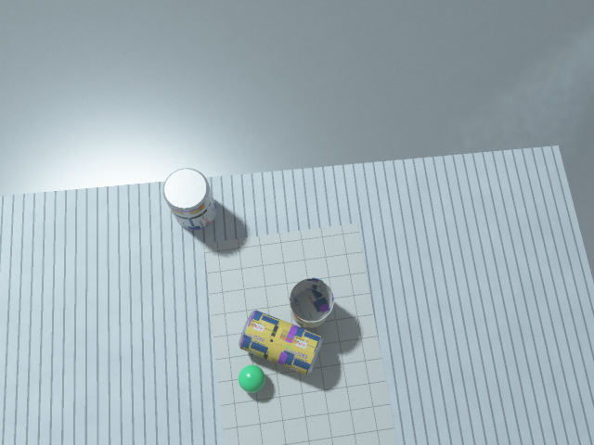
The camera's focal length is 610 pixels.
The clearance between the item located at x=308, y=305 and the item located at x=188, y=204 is 19.2 cm.
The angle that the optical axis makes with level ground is 72 degrees.
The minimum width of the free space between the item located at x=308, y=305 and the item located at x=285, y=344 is 0.6 cm.
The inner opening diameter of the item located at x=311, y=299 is 6.7 cm.
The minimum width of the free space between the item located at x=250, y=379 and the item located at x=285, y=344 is 1.5 cm.
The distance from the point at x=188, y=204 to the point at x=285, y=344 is 26.6 cm.
